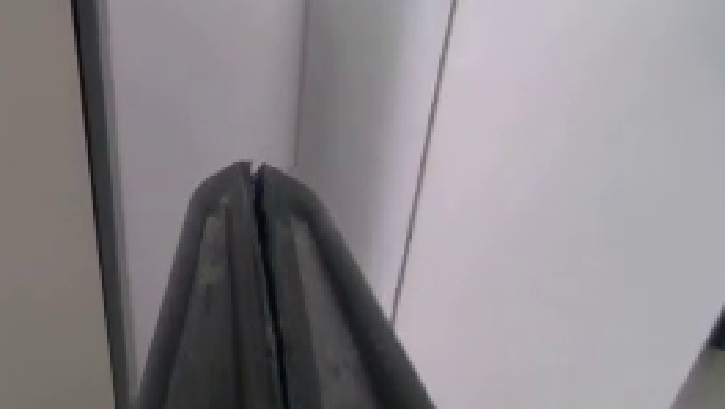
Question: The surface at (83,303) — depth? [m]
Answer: 0.58 meters.

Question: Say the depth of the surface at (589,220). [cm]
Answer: 66 centimeters.

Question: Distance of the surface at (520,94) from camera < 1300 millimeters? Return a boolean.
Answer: True

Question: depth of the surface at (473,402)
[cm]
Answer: 75 centimeters.

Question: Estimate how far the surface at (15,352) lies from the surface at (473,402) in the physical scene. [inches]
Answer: 14 inches.

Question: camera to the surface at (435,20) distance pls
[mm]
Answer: 542 millimeters.

